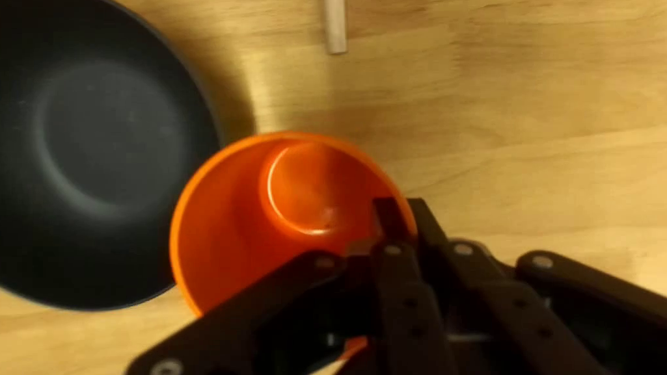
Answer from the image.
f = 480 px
sensor-to-spot at pixel (657,123) distance ... 11in.
direct distance the spot at pixel (423,145)–the spot at pixel (52,110) ... 9in.
sensor-to-spot at pixel (52,110) distance ... 11in.
the spot at pixel (466,212) z-depth ... 12in.
Euclidean distance the spot at pixel (657,123) to the spot at pixel (99,56) ... 13in.
depth separation the spot at pixel (125,57) to the spot at pixel (656,289) ... 2in.
distance camera to the spot at pixel (99,56) ... 11in.
